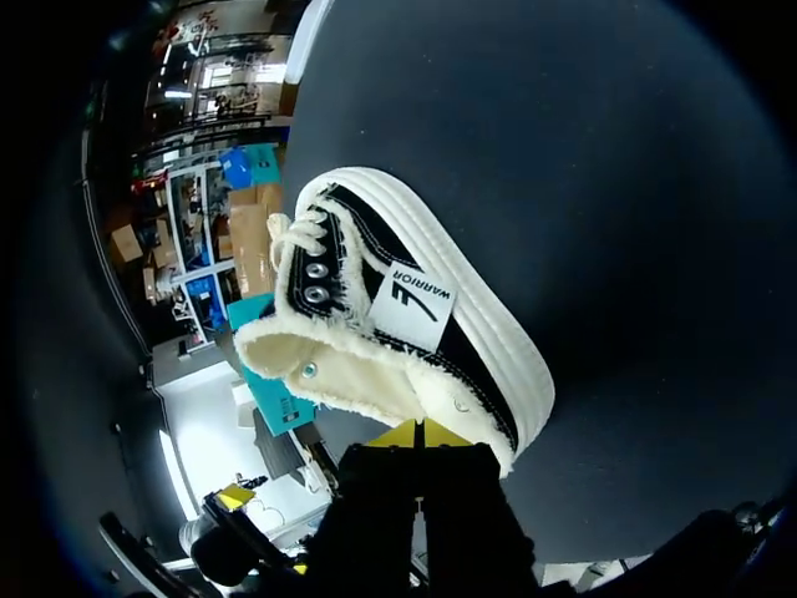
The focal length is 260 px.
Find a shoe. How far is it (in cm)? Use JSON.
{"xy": [399, 317], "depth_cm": 11.8}
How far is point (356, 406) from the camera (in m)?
0.16
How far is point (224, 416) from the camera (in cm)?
252.1
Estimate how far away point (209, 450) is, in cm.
215.1
